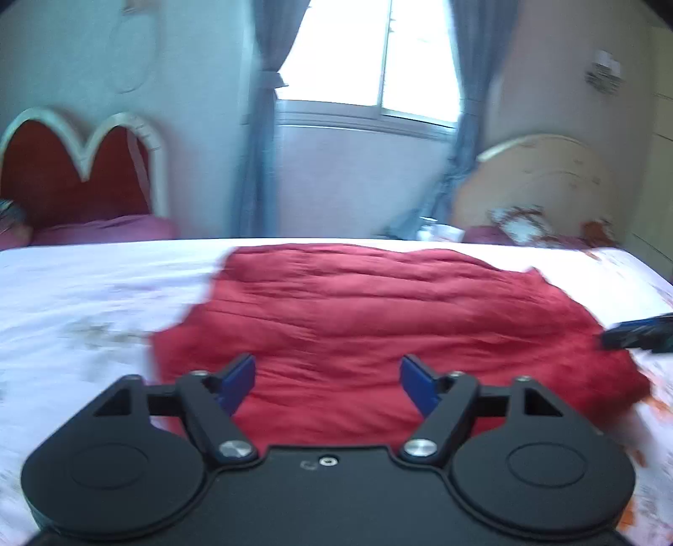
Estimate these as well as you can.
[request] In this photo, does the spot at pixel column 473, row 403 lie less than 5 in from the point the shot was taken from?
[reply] Yes.
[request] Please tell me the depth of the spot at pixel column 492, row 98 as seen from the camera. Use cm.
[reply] 120.1 cm.
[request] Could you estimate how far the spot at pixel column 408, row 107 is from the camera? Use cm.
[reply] 124.5 cm.
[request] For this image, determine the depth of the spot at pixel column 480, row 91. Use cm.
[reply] 112.5 cm.
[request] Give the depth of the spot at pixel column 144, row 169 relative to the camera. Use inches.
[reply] 40.9 in.
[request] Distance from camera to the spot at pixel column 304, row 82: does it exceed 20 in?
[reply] Yes.
